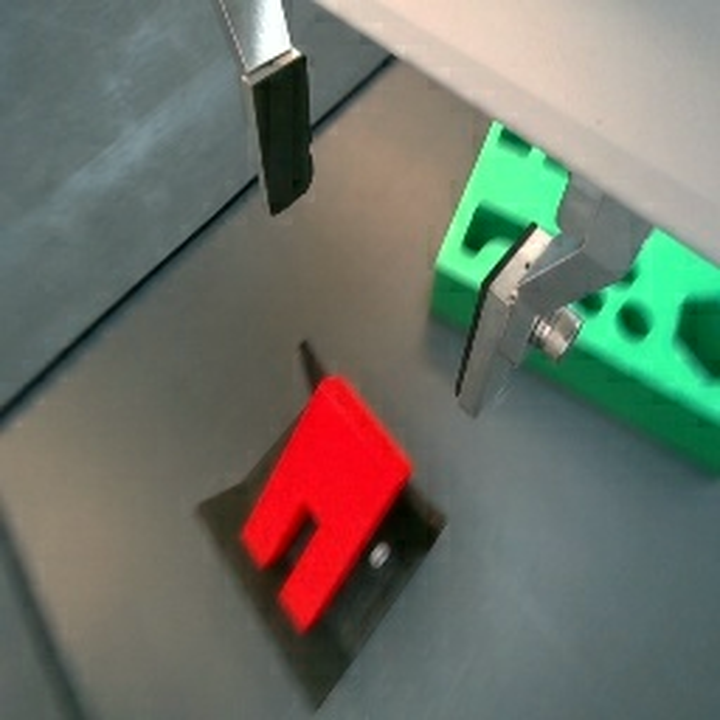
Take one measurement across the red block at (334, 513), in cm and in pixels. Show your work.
Actual span ≈ 6.8 cm
Endpoints: (273, 475), (370, 536)
Apparent span = √((370 - 273)² + (536 - 475)²) = 115 px
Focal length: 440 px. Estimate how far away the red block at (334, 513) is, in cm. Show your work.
Distance = focal length · actual span / apparent span = 440 · 6.8 / 115 = 26.0 cm
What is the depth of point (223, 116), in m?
0.395
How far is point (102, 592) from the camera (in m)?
0.305
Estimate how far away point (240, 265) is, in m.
0.389
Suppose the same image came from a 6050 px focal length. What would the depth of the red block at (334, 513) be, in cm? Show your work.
Distance = focal length · actual span / apparent span = 6050 · 6.8 / 115 = 357.7 cm
